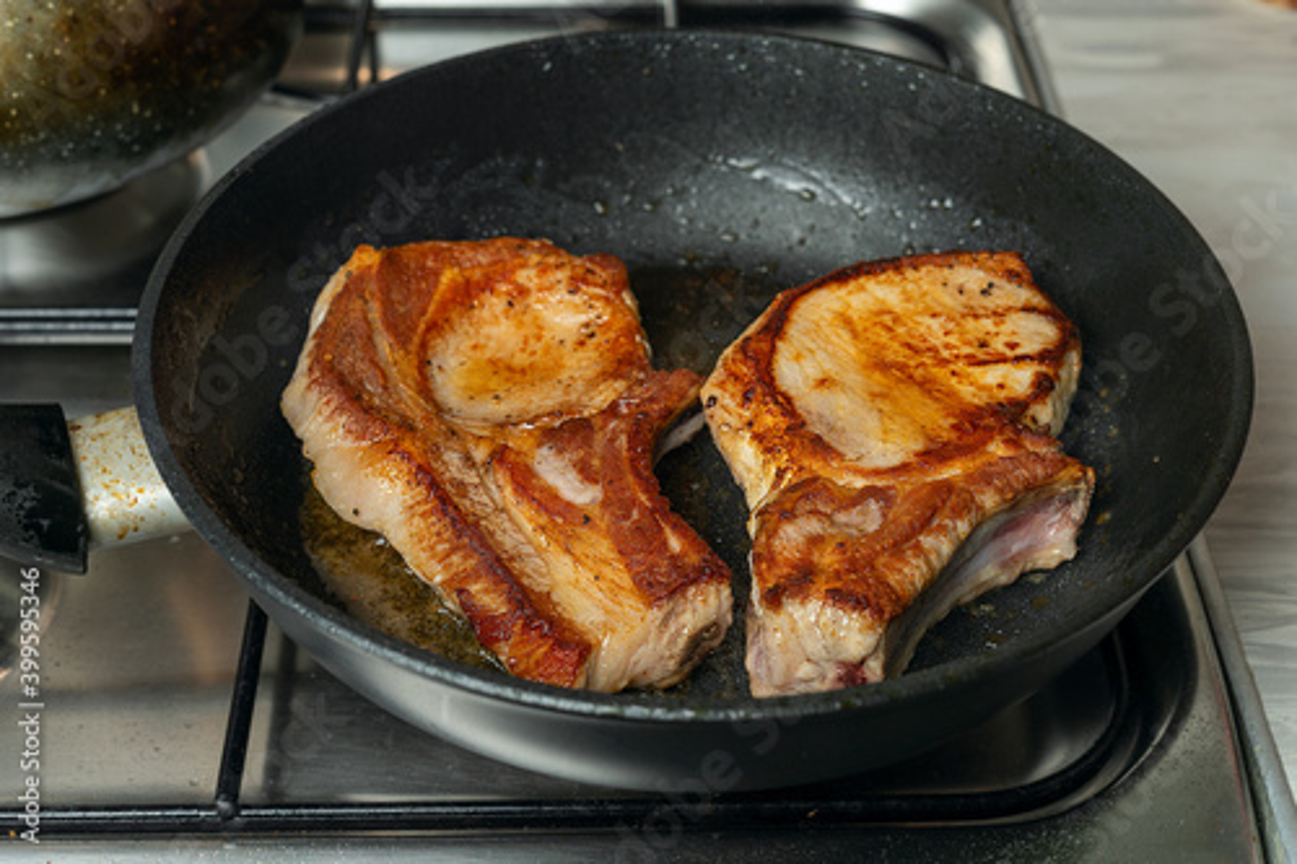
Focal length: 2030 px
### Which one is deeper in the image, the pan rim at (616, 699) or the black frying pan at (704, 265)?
The black frying pan, it's more distant.

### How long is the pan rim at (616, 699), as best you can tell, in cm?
Maybe 24 centimeters.

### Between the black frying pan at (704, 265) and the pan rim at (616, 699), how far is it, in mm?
About 221 millimeters.

